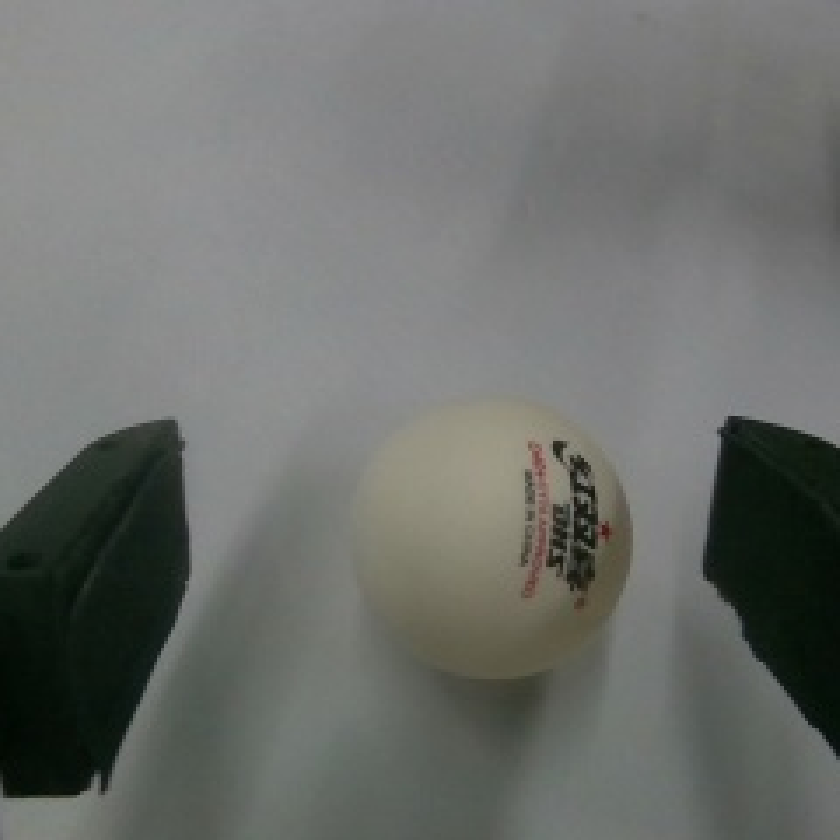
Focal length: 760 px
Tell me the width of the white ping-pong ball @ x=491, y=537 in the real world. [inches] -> Measured across, the white ping-pong ball @ x=491, y=537 comes to 1.5 inches.
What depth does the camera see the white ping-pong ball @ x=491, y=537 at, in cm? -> The white ping-pong ball @ x=491, y=537 sits 9.4 centimeters from the camera.
